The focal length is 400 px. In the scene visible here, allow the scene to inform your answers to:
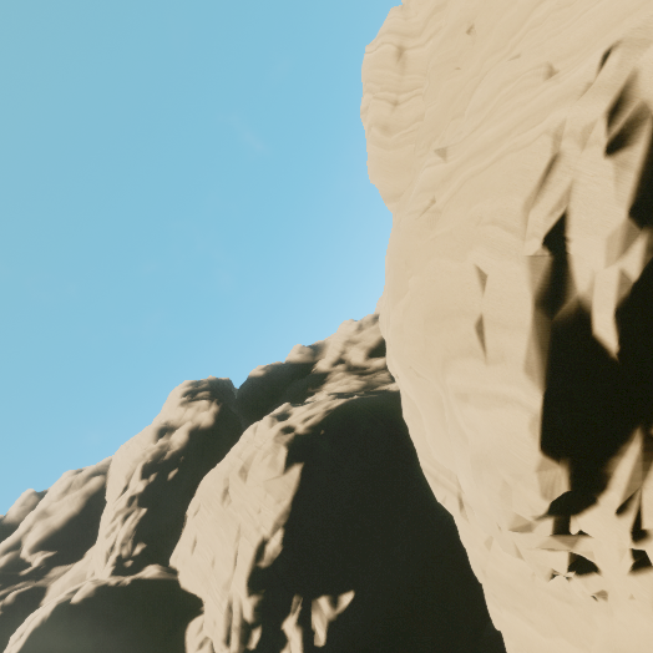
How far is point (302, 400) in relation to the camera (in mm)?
72981

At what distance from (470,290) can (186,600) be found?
2195 inches

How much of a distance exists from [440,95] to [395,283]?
9.74 metres

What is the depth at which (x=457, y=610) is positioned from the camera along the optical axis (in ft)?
132

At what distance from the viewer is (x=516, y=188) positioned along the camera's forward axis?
9.53 meters

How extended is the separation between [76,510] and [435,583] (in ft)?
208

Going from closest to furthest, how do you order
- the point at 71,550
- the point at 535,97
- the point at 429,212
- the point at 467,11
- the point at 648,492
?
1. the point at 648,492
2. the point at 535,97
3. the point at 429,212
4. the point at 467,11
5. the point at 71,550

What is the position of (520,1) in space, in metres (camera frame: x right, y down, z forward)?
(6.71, -11.24, 13.88)

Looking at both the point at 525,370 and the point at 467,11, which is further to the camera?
the point at 467,11

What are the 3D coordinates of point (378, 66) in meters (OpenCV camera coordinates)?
(3.06, -15.37, 23.60)

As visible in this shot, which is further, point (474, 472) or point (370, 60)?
point (370, 60)

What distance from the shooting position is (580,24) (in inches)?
412

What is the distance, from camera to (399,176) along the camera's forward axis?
73.0 feet

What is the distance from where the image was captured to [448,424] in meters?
13.5

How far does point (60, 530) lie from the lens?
6926 centimetres

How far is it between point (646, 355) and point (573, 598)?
10893mm

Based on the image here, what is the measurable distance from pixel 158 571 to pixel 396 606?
103ft

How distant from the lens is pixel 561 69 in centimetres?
1044

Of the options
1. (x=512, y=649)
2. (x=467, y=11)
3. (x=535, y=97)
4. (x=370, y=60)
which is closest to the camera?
(x=535, y=97)

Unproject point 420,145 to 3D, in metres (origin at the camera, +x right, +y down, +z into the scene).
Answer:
(4.46, -8.60, 18.95)

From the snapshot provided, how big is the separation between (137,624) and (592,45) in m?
65.9

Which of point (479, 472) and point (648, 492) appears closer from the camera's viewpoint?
point (648, 492)

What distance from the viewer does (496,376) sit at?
33.3 feet
